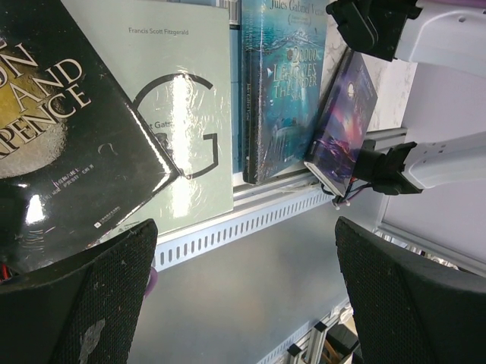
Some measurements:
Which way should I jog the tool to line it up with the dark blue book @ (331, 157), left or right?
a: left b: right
b
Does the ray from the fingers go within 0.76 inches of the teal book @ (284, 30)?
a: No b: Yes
a
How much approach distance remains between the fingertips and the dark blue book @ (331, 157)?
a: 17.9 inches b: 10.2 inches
b
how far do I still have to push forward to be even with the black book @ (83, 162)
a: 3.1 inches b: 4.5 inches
a
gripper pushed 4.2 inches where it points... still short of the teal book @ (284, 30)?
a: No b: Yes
b
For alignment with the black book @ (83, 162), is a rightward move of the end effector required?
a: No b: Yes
a
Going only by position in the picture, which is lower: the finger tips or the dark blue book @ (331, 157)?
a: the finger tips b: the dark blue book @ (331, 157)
a
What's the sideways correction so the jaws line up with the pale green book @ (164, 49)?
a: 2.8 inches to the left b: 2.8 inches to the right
a
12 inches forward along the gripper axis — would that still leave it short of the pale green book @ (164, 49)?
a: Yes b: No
b
